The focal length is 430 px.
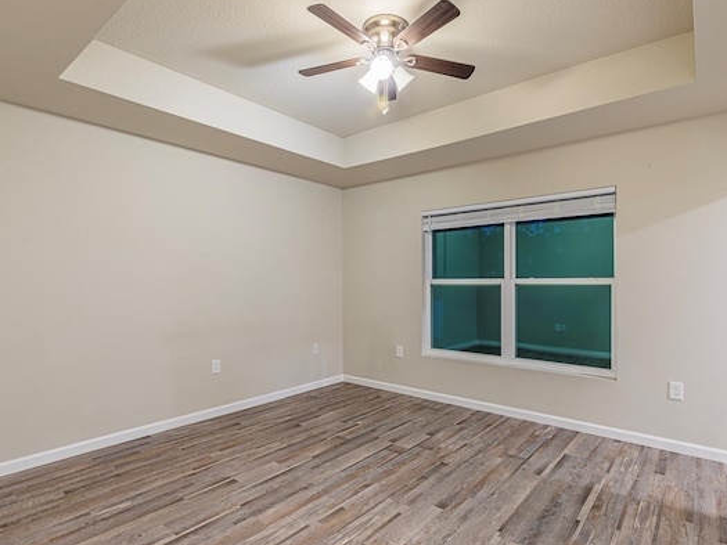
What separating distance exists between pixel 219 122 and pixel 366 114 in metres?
1.18

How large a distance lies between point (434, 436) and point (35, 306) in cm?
290

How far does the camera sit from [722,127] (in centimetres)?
277

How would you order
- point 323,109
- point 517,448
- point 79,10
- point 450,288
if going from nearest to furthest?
point 79,10 → point 517,448 → point 323,109 → point 450,288

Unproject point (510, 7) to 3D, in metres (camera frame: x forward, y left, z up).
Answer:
(2.19, -0.76, 1.36)

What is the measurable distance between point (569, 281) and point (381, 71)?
230cm

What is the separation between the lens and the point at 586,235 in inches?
137

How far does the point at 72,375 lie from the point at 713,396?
14.3ft

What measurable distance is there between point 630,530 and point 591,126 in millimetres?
2553

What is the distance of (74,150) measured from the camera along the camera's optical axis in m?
3.02

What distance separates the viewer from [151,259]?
341 cm

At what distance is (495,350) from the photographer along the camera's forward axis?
13.0 ft

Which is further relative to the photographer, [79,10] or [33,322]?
[33,322]

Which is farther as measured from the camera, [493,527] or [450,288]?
[450,288]

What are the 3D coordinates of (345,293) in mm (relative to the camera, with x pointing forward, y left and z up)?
(5022, 206, -254)

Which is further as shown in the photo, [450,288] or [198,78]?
[450,288]

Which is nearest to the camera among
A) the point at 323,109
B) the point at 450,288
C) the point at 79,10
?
the point at 79,10

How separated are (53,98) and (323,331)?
10.1 ft

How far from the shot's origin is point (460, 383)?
402 cm

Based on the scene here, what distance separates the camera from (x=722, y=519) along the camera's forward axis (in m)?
2.07

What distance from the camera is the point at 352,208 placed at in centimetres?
497

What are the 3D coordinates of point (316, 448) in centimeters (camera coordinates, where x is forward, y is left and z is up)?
(303, 33, -126)

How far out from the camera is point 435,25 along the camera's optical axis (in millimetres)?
2018
